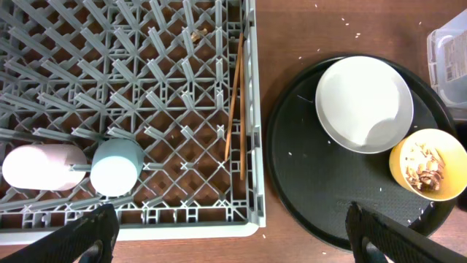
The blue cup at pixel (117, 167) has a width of 6.2cm.
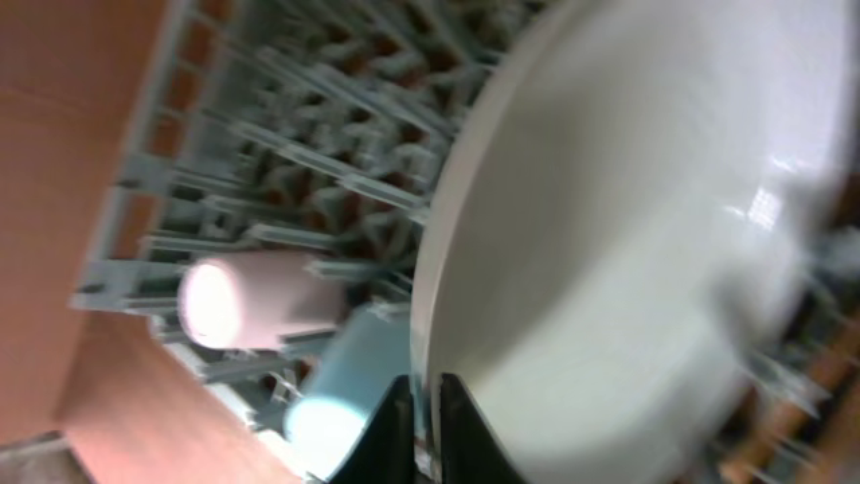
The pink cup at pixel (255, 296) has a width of 6.1cm.
